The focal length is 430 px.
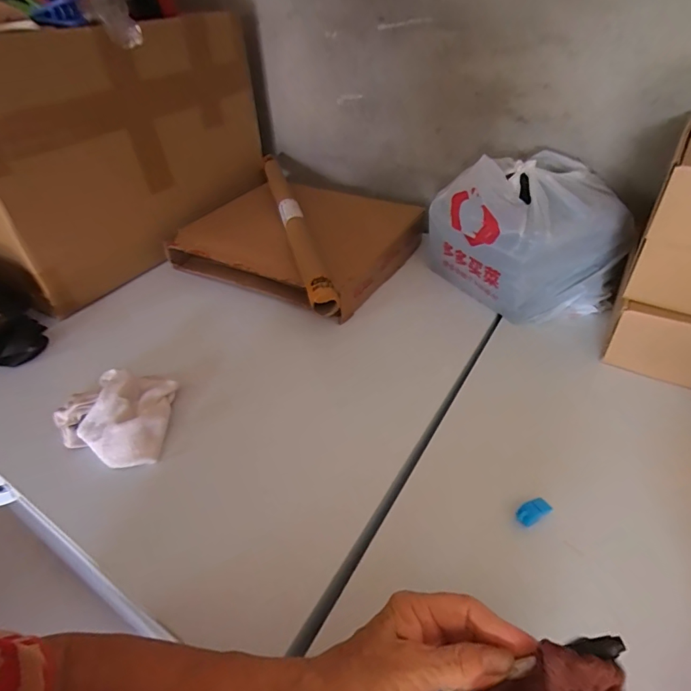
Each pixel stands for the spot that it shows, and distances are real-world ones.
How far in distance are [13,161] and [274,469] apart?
529 millimetres

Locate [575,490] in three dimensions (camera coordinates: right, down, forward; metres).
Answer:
(0.231, 0.145, 0.436)

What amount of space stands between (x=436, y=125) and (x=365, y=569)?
0.75 m

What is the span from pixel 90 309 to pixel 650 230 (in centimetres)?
79.0

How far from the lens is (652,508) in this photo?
416 millimetres

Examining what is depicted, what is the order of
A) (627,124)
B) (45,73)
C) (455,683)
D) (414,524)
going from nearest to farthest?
1. (455,683)
2. (414,524)
3. (45,73)
4. (627,124)

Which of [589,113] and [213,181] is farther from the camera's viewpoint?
[213,181]

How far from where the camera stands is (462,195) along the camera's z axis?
604 mm

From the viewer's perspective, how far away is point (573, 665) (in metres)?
0.22

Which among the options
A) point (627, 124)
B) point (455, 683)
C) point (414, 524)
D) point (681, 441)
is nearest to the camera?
point (455, 683)

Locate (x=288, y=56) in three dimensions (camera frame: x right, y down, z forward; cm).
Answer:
(-12.0, -60.9, 91.5)

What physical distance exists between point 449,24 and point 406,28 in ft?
0.28

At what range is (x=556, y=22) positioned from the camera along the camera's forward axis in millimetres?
628

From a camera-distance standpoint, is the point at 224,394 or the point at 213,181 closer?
the point at 224,394

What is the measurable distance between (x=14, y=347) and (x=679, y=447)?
83.1cm

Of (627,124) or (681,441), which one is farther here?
(627,124)

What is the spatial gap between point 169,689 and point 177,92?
2.653 feet

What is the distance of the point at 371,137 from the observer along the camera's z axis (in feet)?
2.86

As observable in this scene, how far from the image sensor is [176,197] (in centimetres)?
80.0

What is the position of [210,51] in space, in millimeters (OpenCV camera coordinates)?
(-244, -531, 785)

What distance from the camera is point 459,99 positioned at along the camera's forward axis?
0.76 m

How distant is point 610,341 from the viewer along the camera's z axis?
549mm

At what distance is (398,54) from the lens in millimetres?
766
